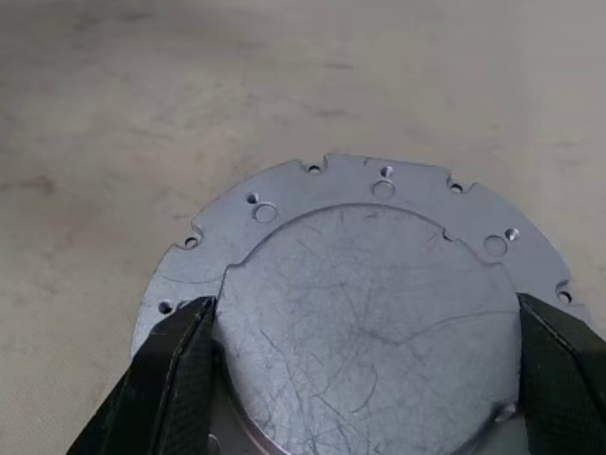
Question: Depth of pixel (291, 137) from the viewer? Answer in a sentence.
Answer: Seen from the camera, pixel (291, 137) lies at a depth of 17.1 cm.

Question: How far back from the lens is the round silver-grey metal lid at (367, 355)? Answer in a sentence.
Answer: From the viewpoint of this photo, the round silver-grey metal lid at (367, 355) is 9.3 cm away.

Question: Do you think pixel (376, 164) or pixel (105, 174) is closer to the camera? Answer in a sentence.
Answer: In the depth comparison of pixel (376, 164) and pixel (105, 174), the closer one is pixel (376, 164).

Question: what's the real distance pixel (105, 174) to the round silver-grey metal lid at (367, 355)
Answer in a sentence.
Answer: A straight line from pixel (105, 174) to the round silver-grey metal lid at (367, 355) would be 10.6 cm long.

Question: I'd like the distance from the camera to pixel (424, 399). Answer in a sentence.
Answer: From the lens, pixel (424, 399) is about 8.9 cm away.

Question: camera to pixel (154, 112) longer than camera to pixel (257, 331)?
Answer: yes

